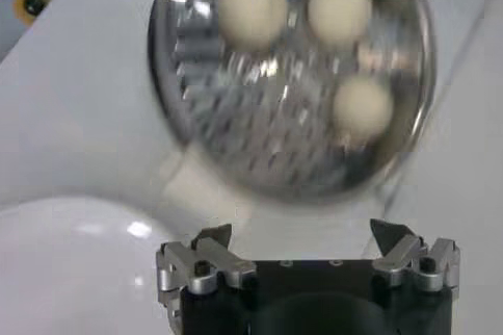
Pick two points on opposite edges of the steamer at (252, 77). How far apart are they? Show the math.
Real size ~ 30.2 cm
Endpoints: (153, 77), (434, 77)
Apparent size = 434 - 153 = 281 px
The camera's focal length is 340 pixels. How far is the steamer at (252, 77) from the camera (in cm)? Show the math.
Distance = focal length * real size / apparent size = 340 * 30.2 / 281 = 36.5 cm
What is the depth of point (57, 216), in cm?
41.1
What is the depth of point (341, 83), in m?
0.411
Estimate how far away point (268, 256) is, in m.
0.538
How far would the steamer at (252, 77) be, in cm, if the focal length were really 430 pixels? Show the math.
Distance = focal length * real size / apparent size = 430 * 30.2 / 281 = 46.2 cm
